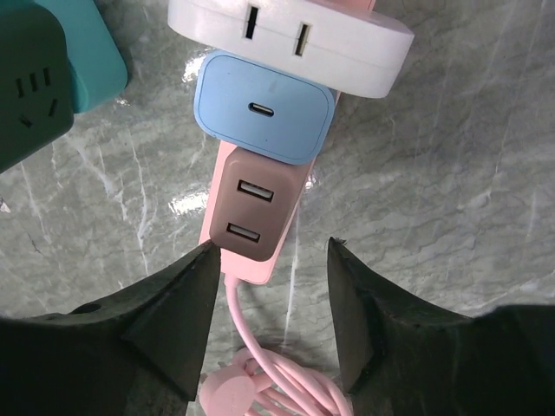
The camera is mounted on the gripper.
side-to-side offset of the brownish-pink USB plug at (261, 188) from fingertips
Reply in plain English.
Roughly 0.2 centimeters to the left.

side-to-side offset of the white adapter at (343, 48) from fingertips
Reply in plain English.
Roughly 1.9 centimeters to the right.

Tell me the gap between the fingertips and the blue charger at (264, 110). Reply in plain English.
Looks like 6.5 centimeters.

Find the depth of the brownish-pink USB plug at (261, 188). Reply in plain English.
The brownish-pink USB plug at (261, 188) sits about 11.6 centimeters away.

